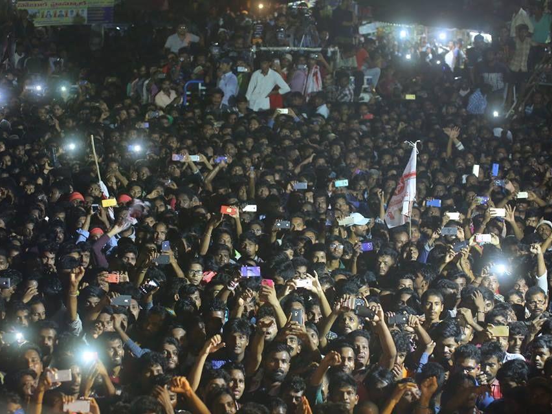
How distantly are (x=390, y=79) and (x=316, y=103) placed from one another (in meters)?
1.88

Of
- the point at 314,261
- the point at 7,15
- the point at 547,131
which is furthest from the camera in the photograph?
the point at 7,15

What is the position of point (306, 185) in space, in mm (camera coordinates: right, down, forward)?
(359, -248, 9927)

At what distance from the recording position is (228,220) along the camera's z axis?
8.77 m

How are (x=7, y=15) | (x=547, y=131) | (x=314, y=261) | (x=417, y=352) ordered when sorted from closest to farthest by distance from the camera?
(x=417, y=352) < (x=314, y=261) < (x=547, y=131) < (x=7, y=15)

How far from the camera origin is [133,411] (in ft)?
15.9

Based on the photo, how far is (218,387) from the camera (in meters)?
5.35

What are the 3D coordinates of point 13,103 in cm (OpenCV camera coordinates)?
(-396, -156, 1260)

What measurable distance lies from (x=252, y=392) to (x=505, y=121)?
9.09 metres

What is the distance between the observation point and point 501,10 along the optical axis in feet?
57.7

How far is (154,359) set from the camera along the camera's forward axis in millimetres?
5596

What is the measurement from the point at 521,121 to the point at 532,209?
13.0 ft

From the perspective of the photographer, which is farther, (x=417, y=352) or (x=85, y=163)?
(x=85, y=163)

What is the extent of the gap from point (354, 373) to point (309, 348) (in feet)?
1.22

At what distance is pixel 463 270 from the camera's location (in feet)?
26.2

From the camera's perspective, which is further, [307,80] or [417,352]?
[307,80]

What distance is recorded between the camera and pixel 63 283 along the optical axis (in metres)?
7.06

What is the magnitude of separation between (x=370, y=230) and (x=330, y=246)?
3.46 feet

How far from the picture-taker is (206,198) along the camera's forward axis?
384 inches

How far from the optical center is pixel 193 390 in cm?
545

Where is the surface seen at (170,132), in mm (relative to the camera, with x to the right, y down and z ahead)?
(-1468, -1041, 11679)

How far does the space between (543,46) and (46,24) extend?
8897 millimetres

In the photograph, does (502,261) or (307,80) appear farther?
(307,80)
